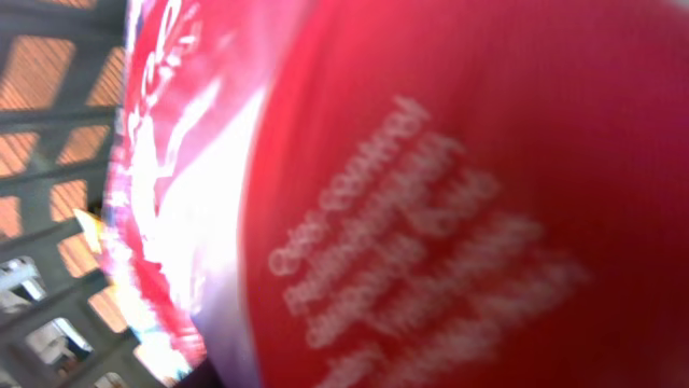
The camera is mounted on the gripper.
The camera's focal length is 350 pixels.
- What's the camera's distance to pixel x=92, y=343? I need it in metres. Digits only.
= 0.147
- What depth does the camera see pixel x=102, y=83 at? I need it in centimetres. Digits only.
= 11.1
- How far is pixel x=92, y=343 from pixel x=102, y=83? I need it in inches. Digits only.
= 4.3
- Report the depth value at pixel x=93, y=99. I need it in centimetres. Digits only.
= 11.4
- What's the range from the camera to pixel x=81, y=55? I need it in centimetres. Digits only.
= 9.7
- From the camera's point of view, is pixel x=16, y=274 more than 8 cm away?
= yep
